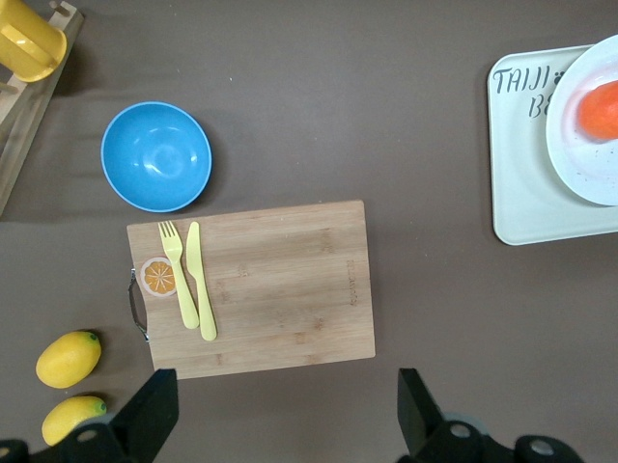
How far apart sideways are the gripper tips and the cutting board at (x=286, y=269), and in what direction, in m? 0.027 m to the left
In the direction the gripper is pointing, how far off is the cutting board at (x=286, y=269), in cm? 36.7 cm
